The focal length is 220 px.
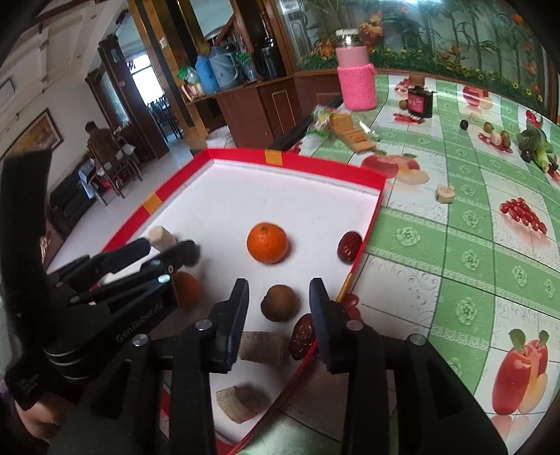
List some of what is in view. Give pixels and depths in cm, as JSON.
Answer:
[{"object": "date", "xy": [303, 336], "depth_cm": 12.1}, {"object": "black box", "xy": [420, 101], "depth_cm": 29.5}, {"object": "brown round fruit", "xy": [281, 303], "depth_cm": 13.4}, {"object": "pink-sleeved bottle", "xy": [357, 83], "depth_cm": 33.7}, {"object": "green fruit-print tablecloth", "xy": [455, 263], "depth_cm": 13.4}]

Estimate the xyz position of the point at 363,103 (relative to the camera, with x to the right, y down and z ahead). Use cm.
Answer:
(17.9, -26.6, 36.8)

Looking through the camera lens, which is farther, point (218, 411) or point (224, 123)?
point (224, 123)

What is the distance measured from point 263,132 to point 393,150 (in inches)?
52.92

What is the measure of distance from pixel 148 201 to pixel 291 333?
0.242m

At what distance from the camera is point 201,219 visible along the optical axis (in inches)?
9.26

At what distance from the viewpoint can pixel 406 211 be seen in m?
0.185

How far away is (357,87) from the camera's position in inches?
13.53

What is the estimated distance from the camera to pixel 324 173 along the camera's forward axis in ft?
0.730

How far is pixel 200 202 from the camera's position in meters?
0.258

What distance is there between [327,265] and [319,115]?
245 mm

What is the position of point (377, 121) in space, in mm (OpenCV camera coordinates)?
(187, -205, 334)

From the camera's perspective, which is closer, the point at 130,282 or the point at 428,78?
the point at 130,282

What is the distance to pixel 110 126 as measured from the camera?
120.08 inches

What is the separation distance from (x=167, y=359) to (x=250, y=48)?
63.77 inches

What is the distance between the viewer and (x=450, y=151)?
227 millimetres

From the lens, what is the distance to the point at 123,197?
2.439 metres

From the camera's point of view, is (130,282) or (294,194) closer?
(130,282)
